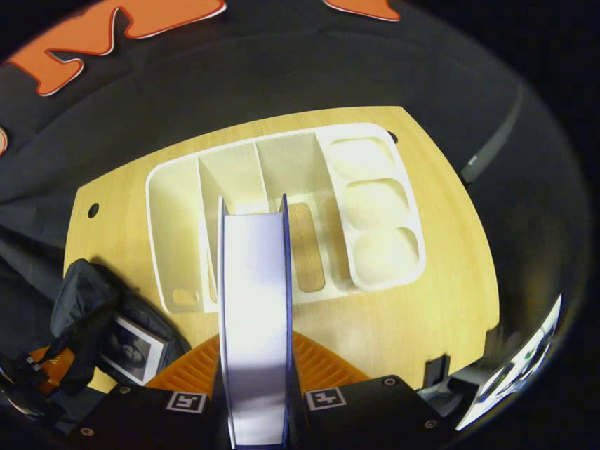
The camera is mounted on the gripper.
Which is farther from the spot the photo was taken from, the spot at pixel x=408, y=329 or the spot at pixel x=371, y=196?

spot at pixel x=408, y=329

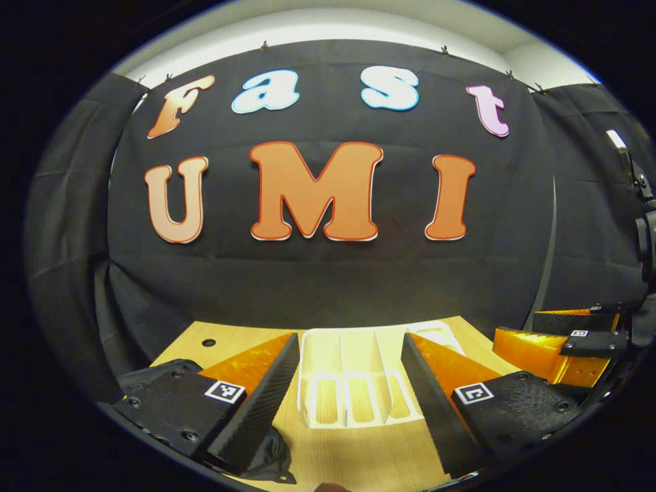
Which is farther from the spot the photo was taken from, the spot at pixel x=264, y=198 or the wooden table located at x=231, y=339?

wooden table located at x=231, y=339

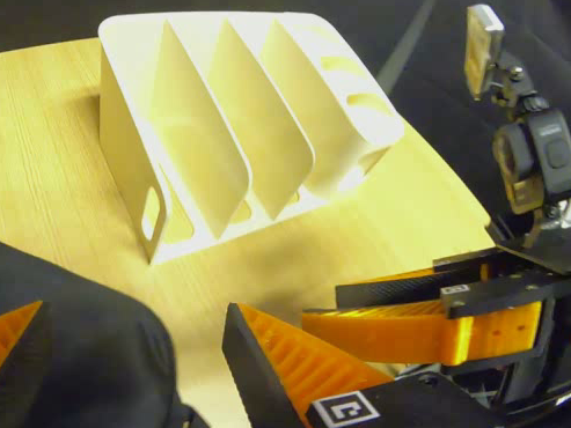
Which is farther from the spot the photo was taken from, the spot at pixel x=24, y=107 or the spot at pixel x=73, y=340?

spot at pixel x=24, y=107

